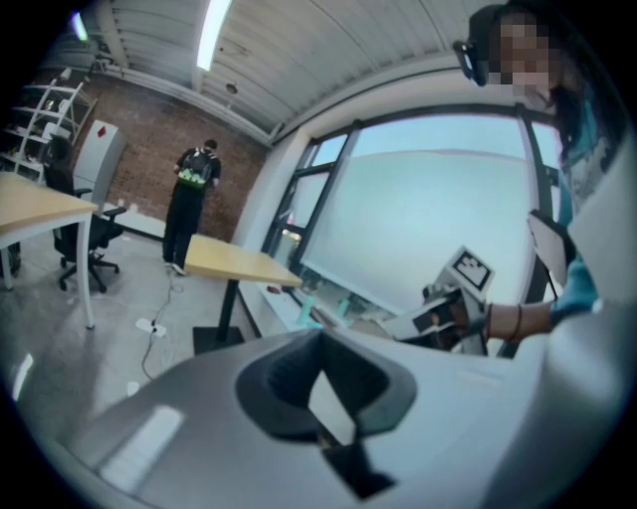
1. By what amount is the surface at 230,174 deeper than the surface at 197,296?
0.88 m
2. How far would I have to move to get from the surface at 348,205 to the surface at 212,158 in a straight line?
1.50 m
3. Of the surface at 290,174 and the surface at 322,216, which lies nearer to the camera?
The surface at 322,216
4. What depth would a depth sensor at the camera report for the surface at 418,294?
0.72 m
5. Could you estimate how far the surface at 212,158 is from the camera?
1.22 m
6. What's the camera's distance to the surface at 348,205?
1.20 m
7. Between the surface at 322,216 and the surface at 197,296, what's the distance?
1.55 m
